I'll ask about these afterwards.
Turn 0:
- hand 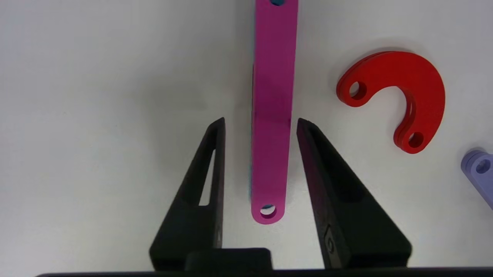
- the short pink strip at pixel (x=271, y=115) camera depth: 12.6 centimetres
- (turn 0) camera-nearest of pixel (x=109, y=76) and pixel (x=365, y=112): Pixel (x=109, y=76)
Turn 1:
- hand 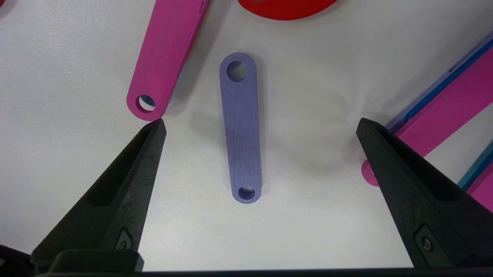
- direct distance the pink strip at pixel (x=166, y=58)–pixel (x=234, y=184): 7.9 centimetres
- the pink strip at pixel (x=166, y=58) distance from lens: 11.4 centimetres
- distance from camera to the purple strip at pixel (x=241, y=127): 13.4 centimetres
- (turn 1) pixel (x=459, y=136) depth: 13.4 centimetres
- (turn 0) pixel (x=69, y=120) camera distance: 12.8 centimetres
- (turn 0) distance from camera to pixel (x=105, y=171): 13.8 centimetres
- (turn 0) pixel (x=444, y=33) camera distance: 13.9 centimetres
